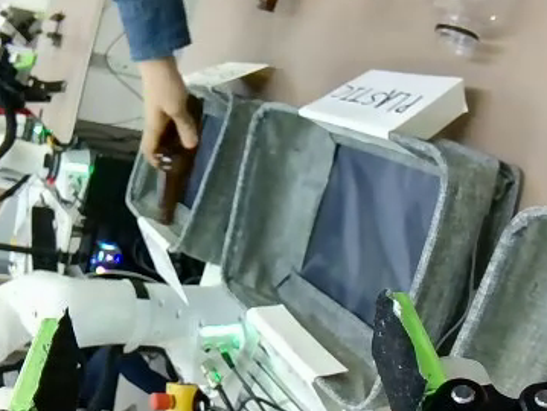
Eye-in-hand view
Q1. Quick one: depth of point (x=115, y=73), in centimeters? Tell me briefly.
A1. Relative to the camera, point (x=115, y=73) sits at a depth of 226.3 cm.

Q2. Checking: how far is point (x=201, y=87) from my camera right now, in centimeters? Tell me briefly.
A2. Relative to the camera, point (x=201, y=87) sits at a depth of 75.6 cm.

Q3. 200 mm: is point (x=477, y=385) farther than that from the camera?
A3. no

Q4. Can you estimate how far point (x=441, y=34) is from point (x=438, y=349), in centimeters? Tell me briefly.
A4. The distance from point (x=438, y=349) to point (x=441, y=34) is 28.3 cm.

